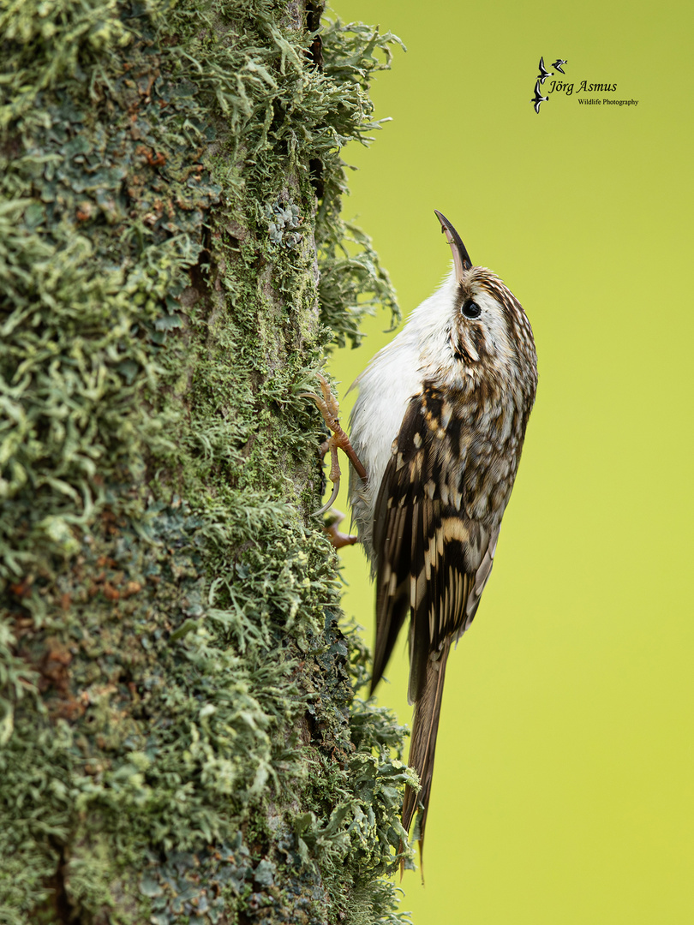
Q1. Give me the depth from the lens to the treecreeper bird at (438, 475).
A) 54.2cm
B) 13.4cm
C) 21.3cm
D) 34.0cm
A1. C)

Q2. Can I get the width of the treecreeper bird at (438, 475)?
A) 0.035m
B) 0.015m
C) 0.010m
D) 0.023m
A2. A)

